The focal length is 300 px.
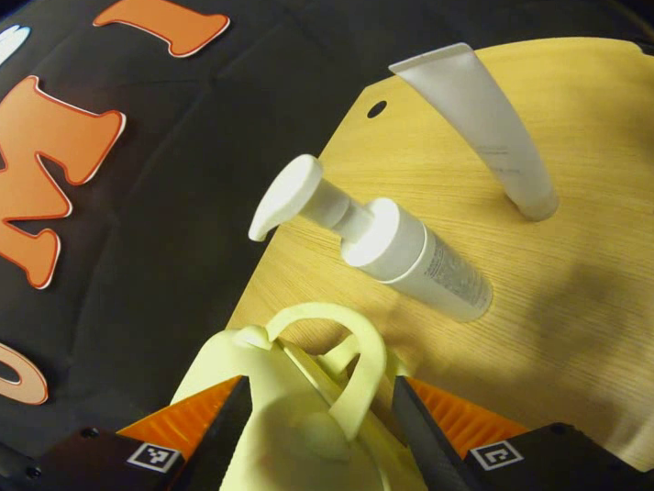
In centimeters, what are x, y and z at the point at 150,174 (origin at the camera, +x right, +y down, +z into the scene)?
(-31.6, -15.1, 44.9)

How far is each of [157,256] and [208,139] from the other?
0.905ft

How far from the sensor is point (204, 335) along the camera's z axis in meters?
0.633

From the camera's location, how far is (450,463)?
0.205 ft

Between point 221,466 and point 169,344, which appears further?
point 169,344

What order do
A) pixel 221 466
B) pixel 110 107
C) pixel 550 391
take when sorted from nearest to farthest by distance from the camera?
1. pixel 221 466
2. pixel 550 391
3. pixel 110 107

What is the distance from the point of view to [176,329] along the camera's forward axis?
1.917 ft

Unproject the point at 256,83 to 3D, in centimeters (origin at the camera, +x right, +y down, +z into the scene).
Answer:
(-13.5, -36.3, 48.5)

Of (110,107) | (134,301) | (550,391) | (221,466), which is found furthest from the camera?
(134,301)

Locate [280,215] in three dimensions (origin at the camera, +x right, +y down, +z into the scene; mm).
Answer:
(-22, -17, 139)

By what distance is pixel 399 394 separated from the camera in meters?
0.128

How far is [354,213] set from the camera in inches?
6.18

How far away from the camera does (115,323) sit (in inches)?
19.24

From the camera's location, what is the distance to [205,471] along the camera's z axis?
0.066m

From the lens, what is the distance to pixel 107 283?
463mm

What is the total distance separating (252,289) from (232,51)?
575 millimetres

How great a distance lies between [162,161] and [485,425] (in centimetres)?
57.5

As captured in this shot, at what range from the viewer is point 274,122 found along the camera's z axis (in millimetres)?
544

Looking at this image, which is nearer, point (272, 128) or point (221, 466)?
point (221, 466)

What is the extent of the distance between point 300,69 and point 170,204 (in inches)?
16.20

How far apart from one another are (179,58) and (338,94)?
1.171ft

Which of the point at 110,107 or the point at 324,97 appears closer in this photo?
the point at 110,107

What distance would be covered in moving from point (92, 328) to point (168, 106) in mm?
529
